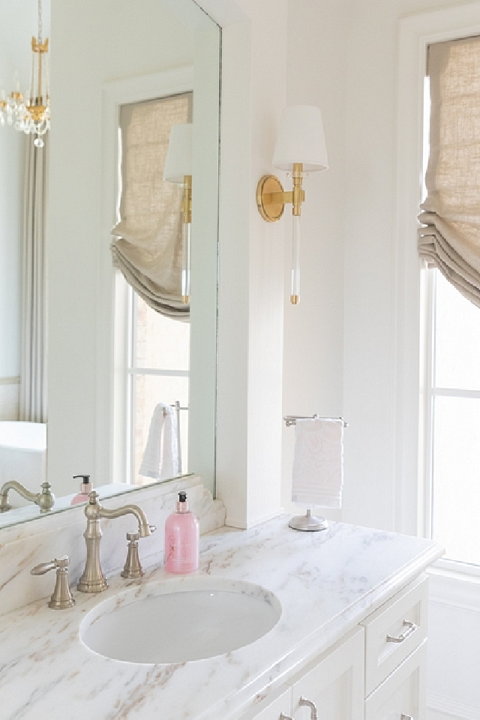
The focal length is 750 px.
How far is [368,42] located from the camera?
99.9 inches

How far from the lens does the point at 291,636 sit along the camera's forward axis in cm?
129

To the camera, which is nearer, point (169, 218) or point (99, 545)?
point (99, 545)

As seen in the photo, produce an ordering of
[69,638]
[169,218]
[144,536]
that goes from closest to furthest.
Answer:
1. [69,638]
2. [144,536]
3. [169,218]

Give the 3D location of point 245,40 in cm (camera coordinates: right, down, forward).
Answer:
(1, -82, 191)

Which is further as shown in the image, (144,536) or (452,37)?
(452,37)

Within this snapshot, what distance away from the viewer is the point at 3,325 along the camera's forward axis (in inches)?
55.7

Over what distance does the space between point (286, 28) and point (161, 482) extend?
136 cm

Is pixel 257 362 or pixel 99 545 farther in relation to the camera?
pixel 257 362

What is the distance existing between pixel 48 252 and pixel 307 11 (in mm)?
1336

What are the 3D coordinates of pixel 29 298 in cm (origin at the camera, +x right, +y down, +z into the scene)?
(-41, -12, 147)

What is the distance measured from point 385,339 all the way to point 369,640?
1243 millimetres

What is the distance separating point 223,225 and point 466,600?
56.8 inches

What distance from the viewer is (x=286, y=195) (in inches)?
77.4

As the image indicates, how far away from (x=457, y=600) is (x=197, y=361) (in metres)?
1.24

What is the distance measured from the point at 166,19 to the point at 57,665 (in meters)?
1.43

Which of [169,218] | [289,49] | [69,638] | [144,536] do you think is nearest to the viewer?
[69,638]

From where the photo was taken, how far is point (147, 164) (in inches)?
68.0

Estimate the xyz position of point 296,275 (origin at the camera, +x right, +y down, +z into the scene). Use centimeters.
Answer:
(15, -23, 201)

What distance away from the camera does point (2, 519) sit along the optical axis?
1.43 meters

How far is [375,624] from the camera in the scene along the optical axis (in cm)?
153

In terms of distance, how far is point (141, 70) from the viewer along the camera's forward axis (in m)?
1.73

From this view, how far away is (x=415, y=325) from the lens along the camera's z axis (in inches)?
98.5
